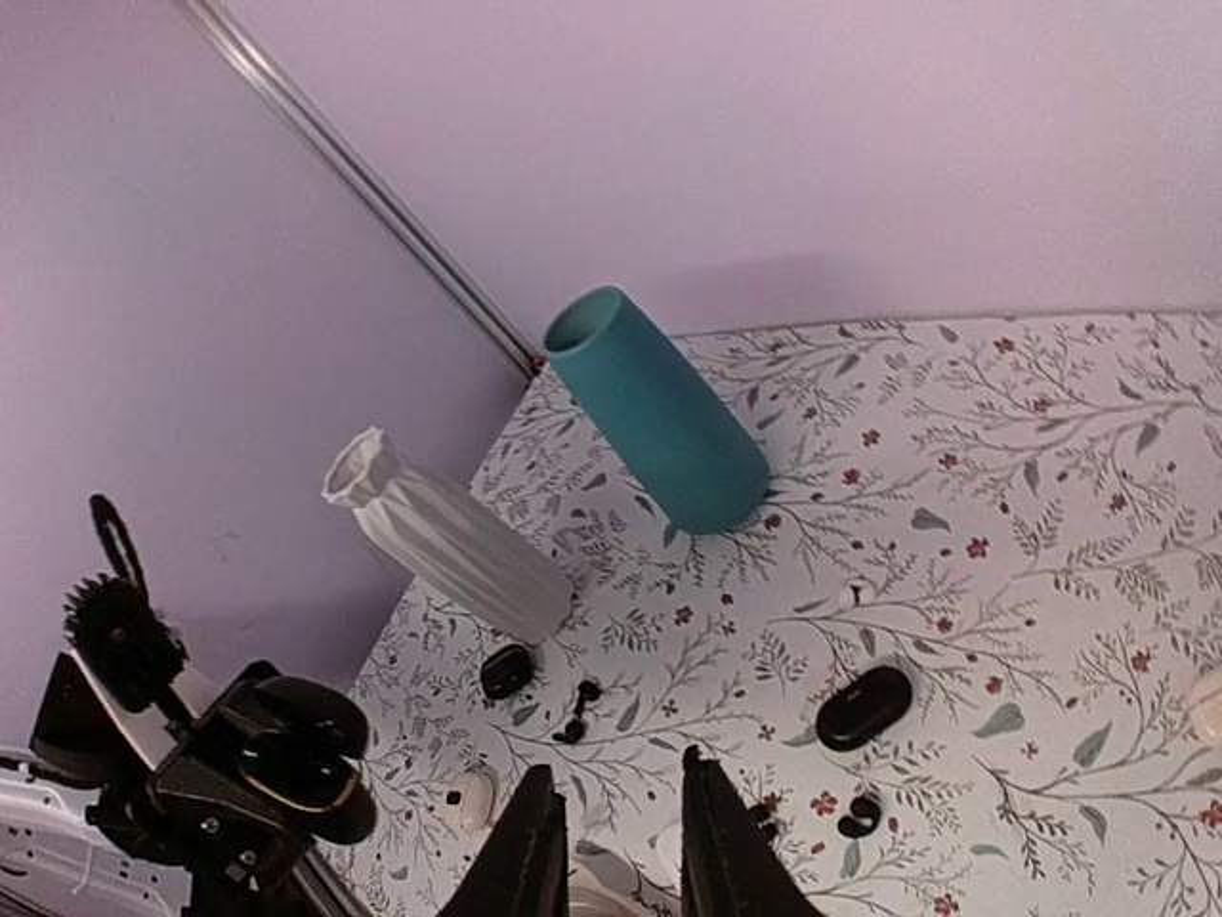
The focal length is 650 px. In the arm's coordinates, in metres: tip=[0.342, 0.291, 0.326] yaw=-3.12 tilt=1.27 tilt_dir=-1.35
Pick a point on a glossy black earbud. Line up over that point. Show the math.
Glossy black earbud: pixel (863, 820)
Going straight down, the gripper lands at: (928, 876)
Error right in the picture ~ -0.032 m
Error up in the picture ~ 0.045 m
Picture right, in the arm's axes = (cos(yaw), sin(yaw)) = (cos(-3.12), sin(-3.12)) = (-1.000, -0.022)
Picture up, in the arm's axes = (-sin(yaw), cos(yaw)) = (0.022, -1.000)
Move = error right * picture right + error up * picture up = -0.032 * (-1.000, -0.022) + 0.045 * (0.022, -1.000) = (0.033, -0.044) m
Target = tip + move = (0.342, 0.291) + (0.033, -0.044) = (0.375, 0.247) m
Length of the move = sqrt(0.033**2 + (-0.044)**2) = 0.055 m
Lined up already (within 0.02 m)? 0.055 >= 0.02, so no
